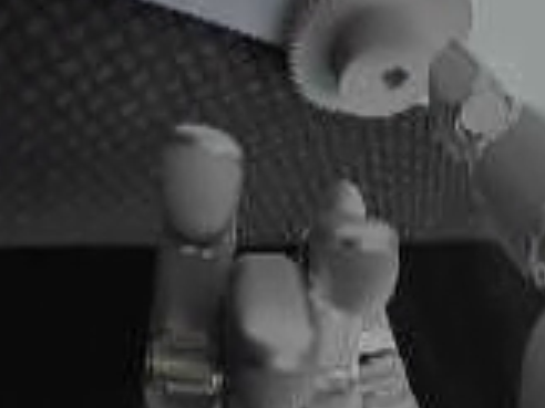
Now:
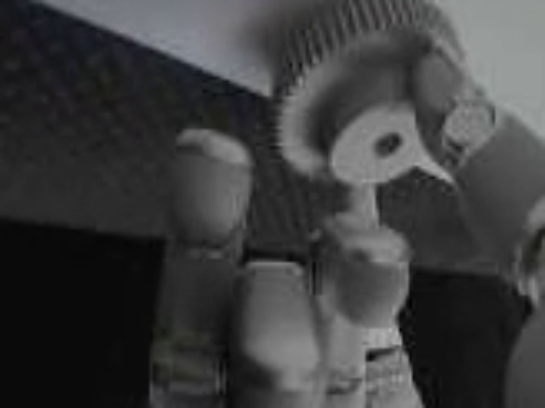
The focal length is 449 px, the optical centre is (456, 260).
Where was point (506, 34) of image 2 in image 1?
out of view
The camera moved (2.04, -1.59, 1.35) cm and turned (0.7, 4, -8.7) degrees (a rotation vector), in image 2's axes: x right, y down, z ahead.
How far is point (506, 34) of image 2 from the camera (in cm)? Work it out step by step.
Same point in image 1: out of view, so can't triangulate
Estimated depth: about 13.8 cm
